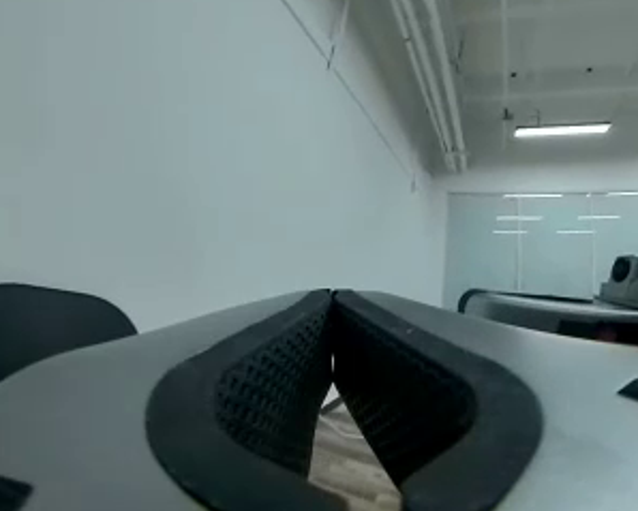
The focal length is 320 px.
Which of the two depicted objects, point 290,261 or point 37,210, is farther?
point 290,261

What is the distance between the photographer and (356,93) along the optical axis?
188.8 cm

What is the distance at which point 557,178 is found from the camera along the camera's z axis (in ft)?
11.884

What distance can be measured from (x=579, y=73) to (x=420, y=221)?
2619 mm

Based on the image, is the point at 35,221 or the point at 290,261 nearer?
the point at 35,221

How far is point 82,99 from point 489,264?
4439 mm

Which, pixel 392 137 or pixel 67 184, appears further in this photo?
pixel 392 137

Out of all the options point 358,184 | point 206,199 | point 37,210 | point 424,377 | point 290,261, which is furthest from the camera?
point 358,184

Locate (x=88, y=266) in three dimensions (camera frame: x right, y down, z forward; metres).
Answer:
(-0.556, 0.060, 0.728)

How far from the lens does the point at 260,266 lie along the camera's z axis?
1305 mm

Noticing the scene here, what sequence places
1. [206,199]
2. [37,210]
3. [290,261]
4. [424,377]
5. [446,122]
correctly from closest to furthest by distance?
[424,377], [37,210], [206,199], [290,261], [446,122]

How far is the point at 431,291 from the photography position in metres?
4.110

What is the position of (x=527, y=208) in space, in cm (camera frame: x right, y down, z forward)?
(273.4, -46.0, 382.3)

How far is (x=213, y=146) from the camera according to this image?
3.272 feet

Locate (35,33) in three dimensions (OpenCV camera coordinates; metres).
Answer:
(-0.643, -0.421, 0.459)

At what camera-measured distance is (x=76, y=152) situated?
25.06 inches

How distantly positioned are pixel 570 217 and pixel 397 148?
8.853 ft

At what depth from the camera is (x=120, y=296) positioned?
81.9 centimetres

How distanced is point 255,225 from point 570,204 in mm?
4178

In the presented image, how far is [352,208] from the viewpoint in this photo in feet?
6.562

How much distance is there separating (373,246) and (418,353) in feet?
7.705

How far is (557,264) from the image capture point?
362.7 cm

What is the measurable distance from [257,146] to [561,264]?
4.099 m
